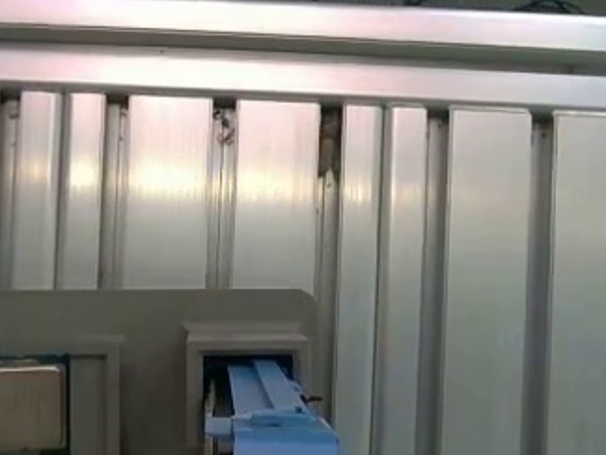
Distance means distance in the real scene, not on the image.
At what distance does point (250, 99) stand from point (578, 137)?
0.12m

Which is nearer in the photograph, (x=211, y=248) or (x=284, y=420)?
(x=284, y=420)

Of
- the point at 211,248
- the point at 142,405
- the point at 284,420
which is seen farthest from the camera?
the point at 211,248

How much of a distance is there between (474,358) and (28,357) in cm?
16.3

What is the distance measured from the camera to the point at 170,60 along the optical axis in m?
0.28

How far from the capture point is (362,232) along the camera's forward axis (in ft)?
0.92

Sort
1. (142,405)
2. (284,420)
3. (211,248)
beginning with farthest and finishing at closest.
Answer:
(211,248)
(142,405)
(284,420)

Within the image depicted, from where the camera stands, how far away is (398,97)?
284 millimetres

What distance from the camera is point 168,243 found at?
0.27 meters

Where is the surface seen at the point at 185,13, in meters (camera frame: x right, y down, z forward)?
(-0.044, -0.079, 0.274)

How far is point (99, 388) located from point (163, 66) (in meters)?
0.12

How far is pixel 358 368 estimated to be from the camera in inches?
10.91

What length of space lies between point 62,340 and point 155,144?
0.08 m

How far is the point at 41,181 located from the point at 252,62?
3.56 inches

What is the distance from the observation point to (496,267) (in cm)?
28.7

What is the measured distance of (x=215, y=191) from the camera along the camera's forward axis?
0.912 ft

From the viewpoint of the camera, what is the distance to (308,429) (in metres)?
0.14

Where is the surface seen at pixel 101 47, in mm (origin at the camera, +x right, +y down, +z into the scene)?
(-75, -67, 272)

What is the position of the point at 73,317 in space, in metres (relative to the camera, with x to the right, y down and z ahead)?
(-0.081, 0.032, 0.254)

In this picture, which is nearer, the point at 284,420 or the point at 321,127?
the point at 284,420

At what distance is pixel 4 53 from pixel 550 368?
23.6 cm

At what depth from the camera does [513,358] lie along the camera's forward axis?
0.936 feet
